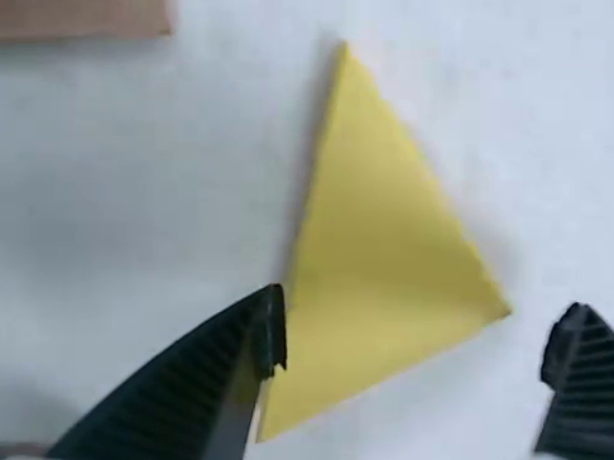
<question>Which would the camera see as farther away: the surface at (595, 447) or the surface at (172, 41)?</question>
<answer>The surface at (172, 41)</answer>
<question>Looking at this photo, would you say the surface at (471, 393) is nearer to the camera than the surface at (198, 84)?</question>
<answer>Nope</answer>
<question>Could you work out the distance between the surface at (201, 167) and the surface at (336, 57)?</question>
<answer>35 millimeters</answer>
<question>Estimate how far from the lens the surface at (437, 319) is.</question>
<answer>130 millimeters</answer>
<question>Distance, the surface at (595, 447) to the surface at (471, 393)?</question>
<answer>60 millimeters</answer>
<question>In this image, is the surface at (201, 167) over 200 millimeters away from the camera?</question>
<answer>Nope</answer>
<question>Depth reading at the surface at (336, 57)?</question>
<answer>108 millimeters</answer>
